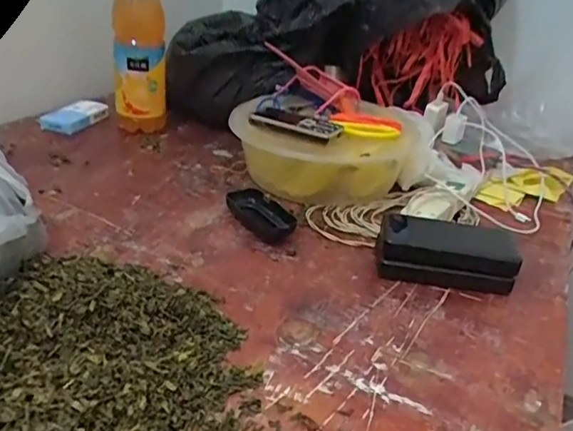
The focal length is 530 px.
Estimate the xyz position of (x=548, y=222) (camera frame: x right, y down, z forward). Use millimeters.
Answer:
(377, 10, 756)

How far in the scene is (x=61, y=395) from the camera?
368 mm

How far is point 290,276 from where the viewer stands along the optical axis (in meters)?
0.595

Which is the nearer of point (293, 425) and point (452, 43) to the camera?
point (293, 425)

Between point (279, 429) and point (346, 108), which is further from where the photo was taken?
point (346, 108)

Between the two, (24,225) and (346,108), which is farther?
(346,108)

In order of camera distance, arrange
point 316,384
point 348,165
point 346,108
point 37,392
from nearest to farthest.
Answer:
point 37,392 < point 316,384 < point 348,165 < point 346,108

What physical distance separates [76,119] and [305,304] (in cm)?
56.7

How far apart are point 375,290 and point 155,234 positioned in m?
0.272

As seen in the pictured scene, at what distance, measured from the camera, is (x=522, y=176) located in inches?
33.59

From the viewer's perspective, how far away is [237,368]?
0.464 metres

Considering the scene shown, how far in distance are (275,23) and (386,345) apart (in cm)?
67.1

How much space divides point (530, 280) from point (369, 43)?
1.752ft

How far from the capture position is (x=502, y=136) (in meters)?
0.947

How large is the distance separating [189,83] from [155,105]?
10.8cm

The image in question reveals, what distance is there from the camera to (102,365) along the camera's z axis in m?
0.399

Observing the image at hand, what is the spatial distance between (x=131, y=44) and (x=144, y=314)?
0.529 m

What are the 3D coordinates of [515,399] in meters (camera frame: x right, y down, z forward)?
(0.205, 0.164, 0.471)

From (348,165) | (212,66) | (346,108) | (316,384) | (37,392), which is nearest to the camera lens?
(37,392)

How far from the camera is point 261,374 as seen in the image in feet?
1.517

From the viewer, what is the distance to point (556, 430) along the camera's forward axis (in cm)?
43.9

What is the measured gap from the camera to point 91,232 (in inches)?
24.97

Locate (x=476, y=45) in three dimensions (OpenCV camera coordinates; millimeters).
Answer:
(355, -318, 984)
